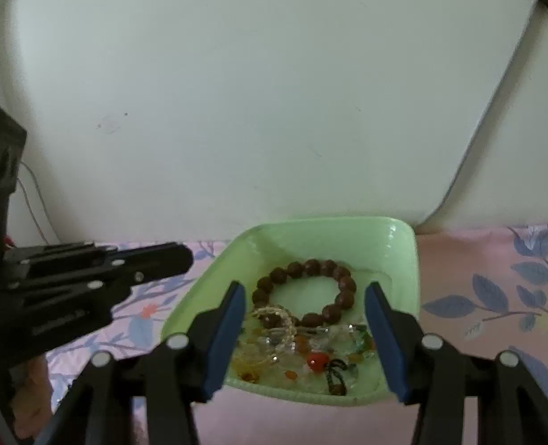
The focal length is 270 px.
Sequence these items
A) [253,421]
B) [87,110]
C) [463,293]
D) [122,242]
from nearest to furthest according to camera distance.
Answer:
[253,421]
[463,293]
[87,110]
[122,242]

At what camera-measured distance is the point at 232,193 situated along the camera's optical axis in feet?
1.013

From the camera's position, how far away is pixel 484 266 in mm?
192

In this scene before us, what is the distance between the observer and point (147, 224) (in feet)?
1.389

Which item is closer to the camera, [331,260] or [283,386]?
[283,386]

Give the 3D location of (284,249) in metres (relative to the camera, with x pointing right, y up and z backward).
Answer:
(0.011, -0.028, -0.284)

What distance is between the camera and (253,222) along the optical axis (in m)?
0.322

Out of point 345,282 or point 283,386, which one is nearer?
point 283,386

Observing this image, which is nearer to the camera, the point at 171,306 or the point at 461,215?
the point at 461,215

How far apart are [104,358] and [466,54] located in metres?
0.266

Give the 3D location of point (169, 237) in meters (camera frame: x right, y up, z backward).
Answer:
(-0.168, -0.023, -0.415)

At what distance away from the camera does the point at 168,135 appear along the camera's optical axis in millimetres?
295

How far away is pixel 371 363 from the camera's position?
16.3cm

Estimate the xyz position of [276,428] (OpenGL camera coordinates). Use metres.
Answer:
(-0.003, -0.136, -0.144)

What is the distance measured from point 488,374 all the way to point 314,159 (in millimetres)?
219

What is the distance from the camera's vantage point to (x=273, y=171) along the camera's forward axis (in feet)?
0.886

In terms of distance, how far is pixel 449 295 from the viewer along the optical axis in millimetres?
189

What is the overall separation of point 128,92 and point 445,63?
34.0 cm

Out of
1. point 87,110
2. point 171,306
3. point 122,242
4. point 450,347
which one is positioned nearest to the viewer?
point 450,347

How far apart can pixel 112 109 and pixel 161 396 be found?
37.5cm

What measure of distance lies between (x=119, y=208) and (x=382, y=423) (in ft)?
1.577

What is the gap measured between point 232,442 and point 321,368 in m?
0.083

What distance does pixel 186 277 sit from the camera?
13.31 inches
